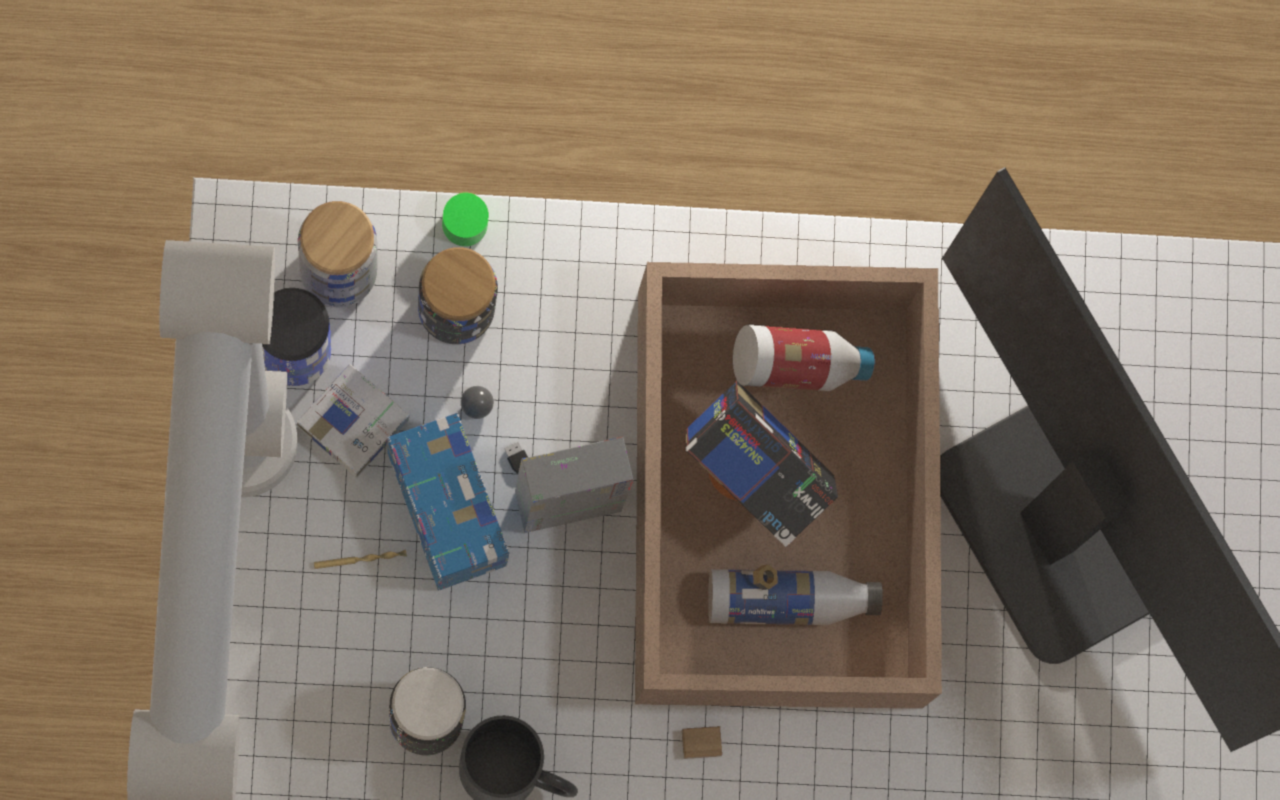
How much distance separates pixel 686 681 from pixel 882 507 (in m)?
0.28

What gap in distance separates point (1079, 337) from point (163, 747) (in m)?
0.81

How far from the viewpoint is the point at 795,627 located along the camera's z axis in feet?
11.32

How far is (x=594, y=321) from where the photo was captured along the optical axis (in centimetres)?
349.5

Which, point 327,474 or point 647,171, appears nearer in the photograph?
point 327,474

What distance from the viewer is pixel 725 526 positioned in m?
3.46

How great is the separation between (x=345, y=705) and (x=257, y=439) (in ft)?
0.94

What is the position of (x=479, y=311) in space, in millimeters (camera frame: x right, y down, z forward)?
(-142, -78, 3382)

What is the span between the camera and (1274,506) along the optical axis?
350.5cm

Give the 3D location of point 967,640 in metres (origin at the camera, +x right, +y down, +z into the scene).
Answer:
(0.297, 0.218, 3.462)

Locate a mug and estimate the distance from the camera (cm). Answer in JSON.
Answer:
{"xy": [507, 762], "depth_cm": 340.9}

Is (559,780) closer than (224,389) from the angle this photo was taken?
No

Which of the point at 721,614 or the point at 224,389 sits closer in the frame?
the point at 224,389

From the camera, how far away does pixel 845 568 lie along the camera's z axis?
346.4cm

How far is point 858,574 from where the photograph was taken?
3464 mm

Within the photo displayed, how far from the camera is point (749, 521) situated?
3466 mm

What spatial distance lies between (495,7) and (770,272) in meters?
1.17

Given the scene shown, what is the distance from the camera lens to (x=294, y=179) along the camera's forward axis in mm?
4416
